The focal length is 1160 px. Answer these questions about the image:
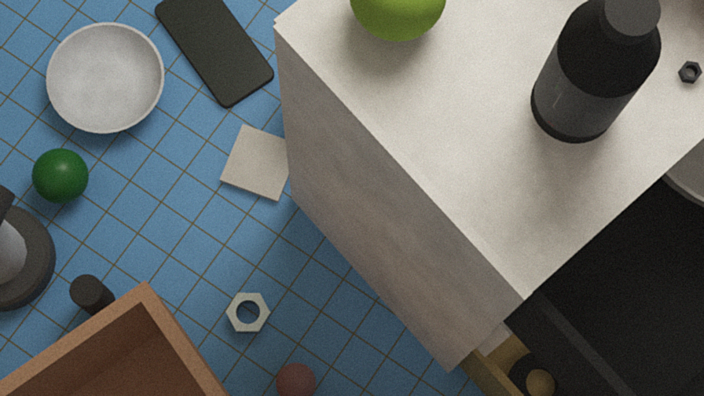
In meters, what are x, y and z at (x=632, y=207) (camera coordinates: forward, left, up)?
(0.897, -0.217, -0.008)

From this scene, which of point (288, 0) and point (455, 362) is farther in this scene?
point (288, 0)

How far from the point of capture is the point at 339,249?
1.187 m

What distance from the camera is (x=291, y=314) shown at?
3.880 ft

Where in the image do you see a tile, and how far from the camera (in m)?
[258,164], 1.211 m

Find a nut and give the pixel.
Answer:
(239, 303)

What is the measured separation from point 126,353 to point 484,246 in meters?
0.534

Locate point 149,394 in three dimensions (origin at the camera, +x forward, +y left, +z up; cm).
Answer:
(115.6, 20.1, -19.6)

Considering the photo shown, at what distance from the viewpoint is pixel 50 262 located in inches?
45.86

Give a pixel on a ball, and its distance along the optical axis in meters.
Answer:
(295, 380), 1.127 meters

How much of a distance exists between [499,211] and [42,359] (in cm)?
46.0

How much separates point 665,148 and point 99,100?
0.673 meters

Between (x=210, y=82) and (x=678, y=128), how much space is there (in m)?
0.604

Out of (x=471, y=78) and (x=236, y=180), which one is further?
(x=236, y=180)

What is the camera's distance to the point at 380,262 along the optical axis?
1.046 metres

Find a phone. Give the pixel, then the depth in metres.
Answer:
[216,48], 1.243 metres

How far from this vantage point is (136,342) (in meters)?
1.140

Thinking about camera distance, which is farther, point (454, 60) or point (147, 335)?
point (147, 335)

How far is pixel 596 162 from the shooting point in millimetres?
751

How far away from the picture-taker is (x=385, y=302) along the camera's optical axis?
3.889 feet

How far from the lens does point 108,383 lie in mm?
1158
